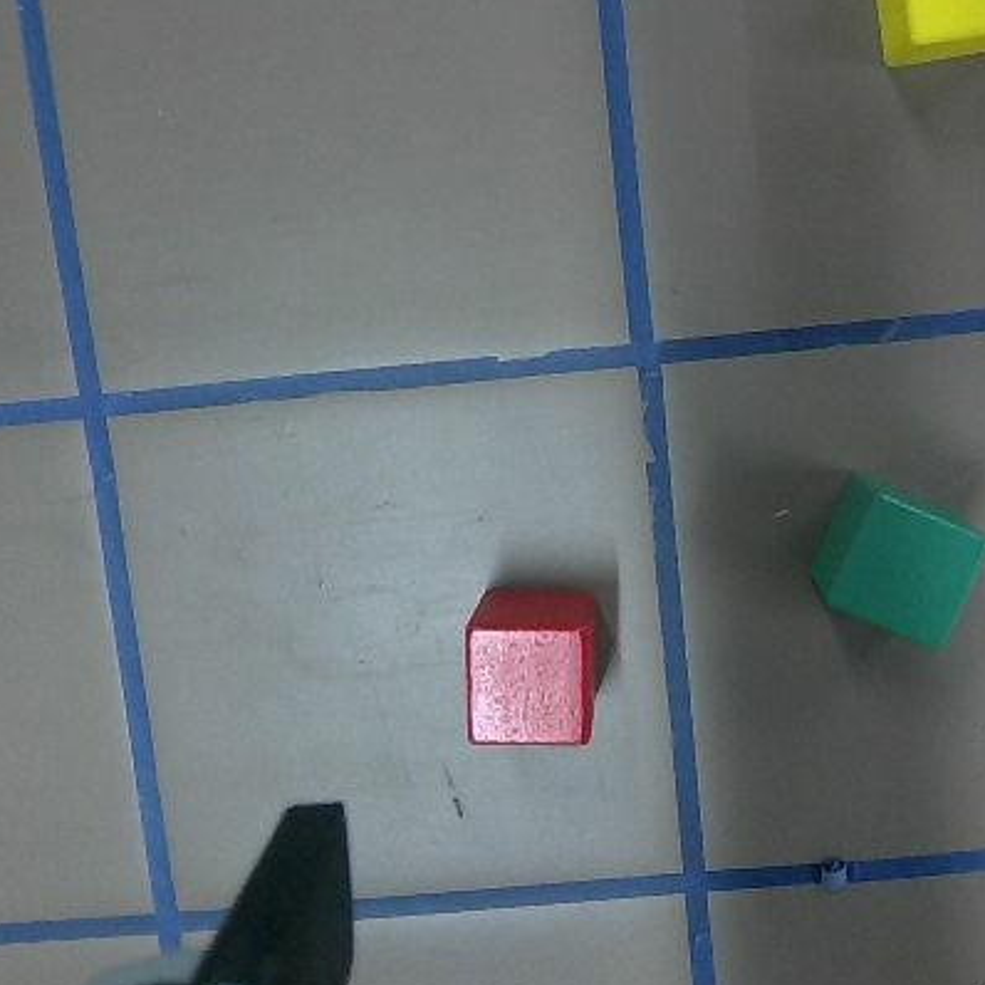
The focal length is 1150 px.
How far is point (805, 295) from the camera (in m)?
0.48
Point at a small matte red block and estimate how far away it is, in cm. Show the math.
Position in the image: (530, 639)
Endpoints: (533, 592), (533, 743)
Span in pixels = 743 - 592 = 151 px
Real span: about 6.2 cm
Depth = focal length * real span / span in pixels = 1150 * 6.2 / 151 = 47.2 cm
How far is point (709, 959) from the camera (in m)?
0.52
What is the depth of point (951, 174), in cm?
47.5
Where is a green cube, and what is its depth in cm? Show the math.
Position in the image: (899, 565)
Endpoints: (826, 533), (969, 595)
Span in pixels = sqrt((969 - 826)^2 + (595 - 533)^2) = 156 px
Real span: about 6.1 cm
Depth = focal length * real span / span in pixels = 1150 * 6.1 / 156 = 45.0 cm
